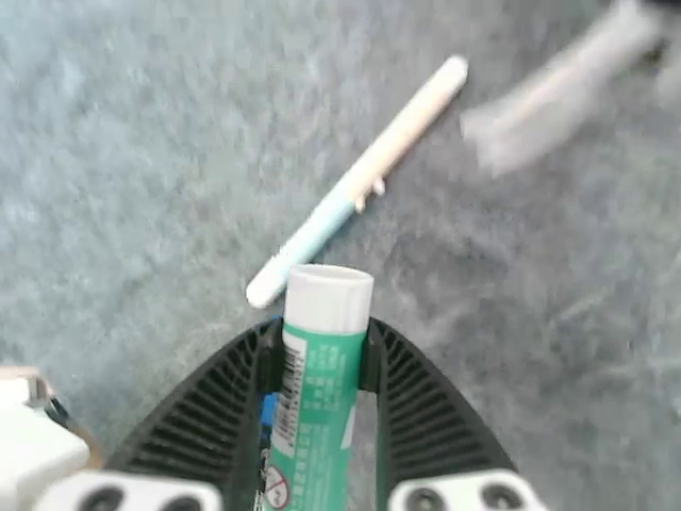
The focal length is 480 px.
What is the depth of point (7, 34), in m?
0.255
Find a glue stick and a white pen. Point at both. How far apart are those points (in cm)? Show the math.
Glue stick: pixel (317, 372), depth ≈ 11.6 cm
White pen: pixel (363, 176), depth ≈ 22.4 cm
Difference across the image ≈ 6.7 cm
Depth difference = 22.4 − 11.6 = 10.8 cm
Total distance = √(difference across the image² + depth difference²) = √(6.7² + 10.8²) = 12.7 cm
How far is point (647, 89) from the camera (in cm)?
23.8
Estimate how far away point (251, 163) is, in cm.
23.7
